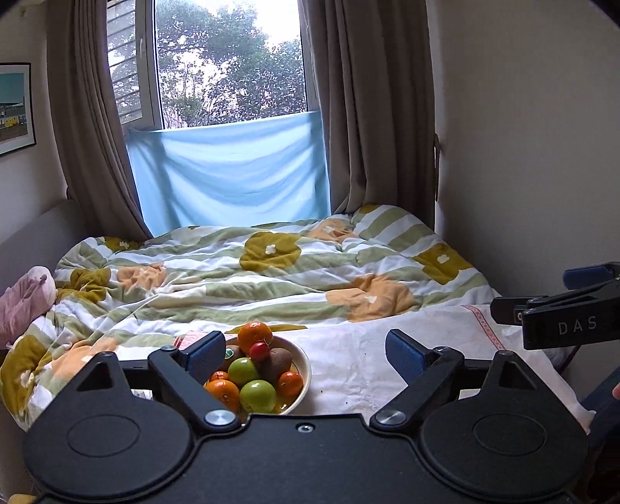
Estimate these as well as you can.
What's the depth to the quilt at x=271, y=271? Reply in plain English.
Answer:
The range from the camera to the quilt at x=271, y=271 is 107.4 cm.
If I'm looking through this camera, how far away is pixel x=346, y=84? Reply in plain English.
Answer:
The camera is separated from pixel x=346, y=84 by 113.6 cm.
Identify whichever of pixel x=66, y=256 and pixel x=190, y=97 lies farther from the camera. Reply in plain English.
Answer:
In this photo, of pixel x=66, y=256 and pixel x=190, y=97, the more distant one is pixel x=190, y=97.
